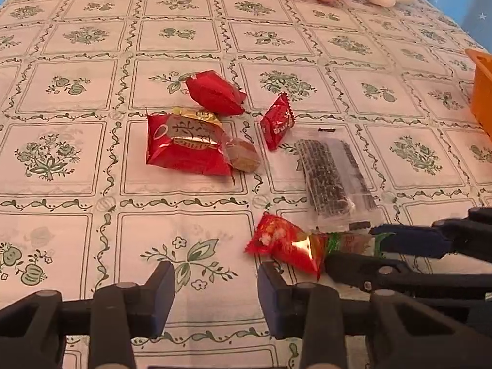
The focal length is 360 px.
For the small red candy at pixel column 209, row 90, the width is 2.6 cm.
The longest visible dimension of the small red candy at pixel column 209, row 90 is 4.8 cm.
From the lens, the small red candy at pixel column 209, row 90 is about 26.3 cm away.
